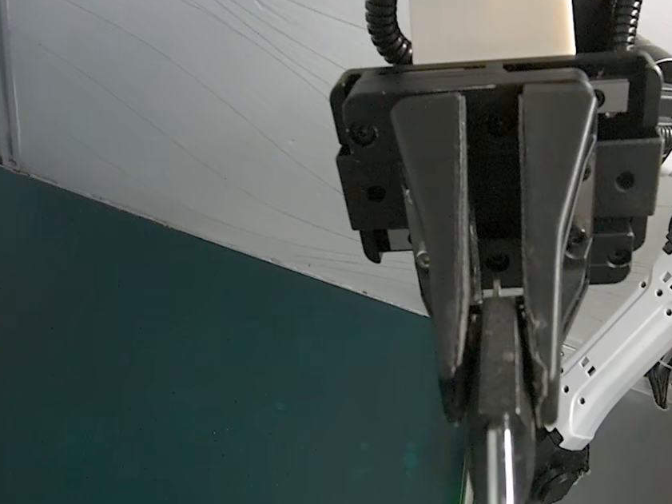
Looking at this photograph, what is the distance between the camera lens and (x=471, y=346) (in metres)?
0.11

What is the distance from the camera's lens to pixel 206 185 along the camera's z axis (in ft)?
2.85

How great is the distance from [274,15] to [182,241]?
31.2 cm

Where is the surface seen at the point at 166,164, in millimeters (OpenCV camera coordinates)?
(-225, -119, 871)

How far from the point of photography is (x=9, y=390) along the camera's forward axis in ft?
2.03

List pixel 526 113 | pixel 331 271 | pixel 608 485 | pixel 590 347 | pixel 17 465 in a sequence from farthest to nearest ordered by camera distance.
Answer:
pixel 331 271, pixel 608 485, pixel 17 465, pixel 590 347, pixel 526 113

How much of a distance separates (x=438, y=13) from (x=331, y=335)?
0.61m

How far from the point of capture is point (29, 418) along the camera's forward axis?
1.962 ft

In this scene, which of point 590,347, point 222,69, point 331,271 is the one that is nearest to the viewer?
point 590,347

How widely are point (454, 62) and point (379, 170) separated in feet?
0.13

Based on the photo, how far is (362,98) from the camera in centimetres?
16.4

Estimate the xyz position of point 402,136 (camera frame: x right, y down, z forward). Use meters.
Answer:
(0.018, -0.029, 0.143)

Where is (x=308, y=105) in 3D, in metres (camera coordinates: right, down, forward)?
(-0.028, -0.183, 0.751)

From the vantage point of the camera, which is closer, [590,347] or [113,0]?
[590,347]

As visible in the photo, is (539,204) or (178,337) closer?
(539,204)

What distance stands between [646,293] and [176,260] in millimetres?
595

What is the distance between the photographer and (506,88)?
5.48 inches

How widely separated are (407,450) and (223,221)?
44.5 centimetres

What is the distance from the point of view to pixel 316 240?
2.822 ft

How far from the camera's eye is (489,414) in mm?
95

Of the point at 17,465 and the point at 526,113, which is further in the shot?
the point at 17,465

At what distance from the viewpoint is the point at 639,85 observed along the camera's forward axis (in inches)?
5.72

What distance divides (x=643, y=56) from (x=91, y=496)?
1.830 ft
